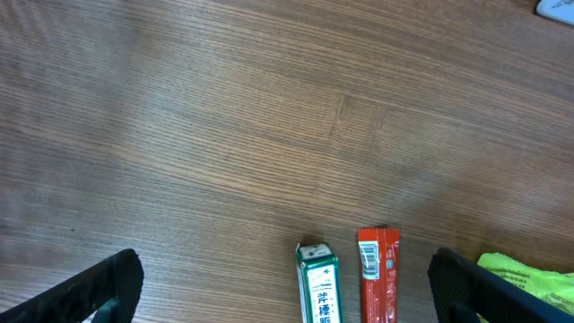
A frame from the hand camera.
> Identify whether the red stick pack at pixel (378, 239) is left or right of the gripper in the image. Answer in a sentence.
Aligning the TCP with the red stick pack requires a shift to the right.
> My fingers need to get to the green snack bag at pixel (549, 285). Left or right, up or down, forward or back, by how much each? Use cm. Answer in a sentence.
To land the fingertips on the green snack bag at pixel (549, 285), translate the gripper 23.7 cm to the right, 14.3 cm down and 11.5 cm forward.
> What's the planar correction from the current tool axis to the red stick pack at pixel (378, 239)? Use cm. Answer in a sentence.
The gripper should go 7.7 cm to the right and 9.5 cm down.
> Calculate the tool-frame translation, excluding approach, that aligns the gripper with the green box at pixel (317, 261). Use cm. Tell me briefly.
Shift 2.4 cm to the right and 9.4 cm down.
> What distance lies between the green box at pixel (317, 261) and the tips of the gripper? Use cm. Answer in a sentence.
From the fingertips, the distance to the green box comes to 13.6 cm.
